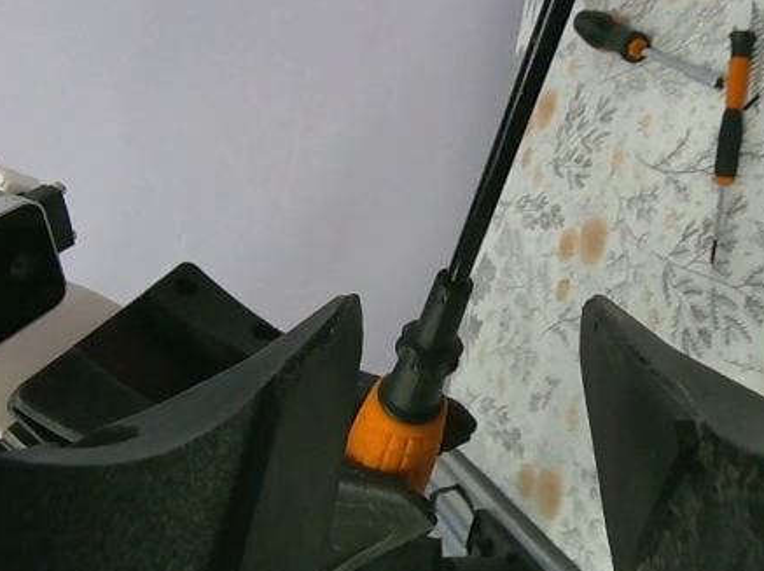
Turned upside down, would this picture show the small orange-and-black screwdriver at (x=728, y=130) on the gripper's right?
Options: no | yes

no

Does dragging the black-handled screwdriver at (x=607, y=28) rightward take it away from the middle of the image?
Options: yes | no

yes

Which direction of camera yaw, right or left, would take the black-handled screwdriver at (x=607, y=28) farther from the middle of the image?
Options: right | left

left

